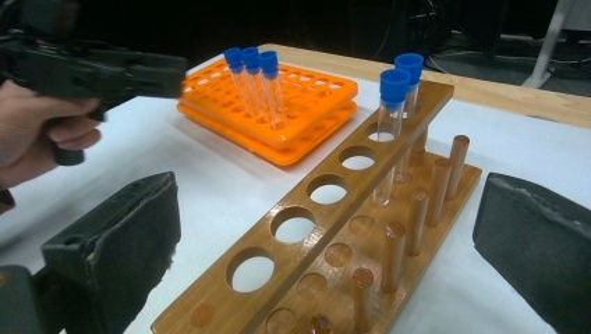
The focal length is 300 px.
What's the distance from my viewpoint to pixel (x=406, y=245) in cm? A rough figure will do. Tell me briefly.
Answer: Roughly 20 cm.
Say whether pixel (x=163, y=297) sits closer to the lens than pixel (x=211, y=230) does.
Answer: Yes.
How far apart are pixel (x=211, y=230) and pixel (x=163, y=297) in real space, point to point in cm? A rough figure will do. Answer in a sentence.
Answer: It comes to 7 cm.
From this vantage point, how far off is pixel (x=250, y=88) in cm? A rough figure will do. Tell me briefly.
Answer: 28 cm, roughly.
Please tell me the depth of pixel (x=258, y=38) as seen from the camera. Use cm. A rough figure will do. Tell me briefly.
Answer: Depth: 151 cm.
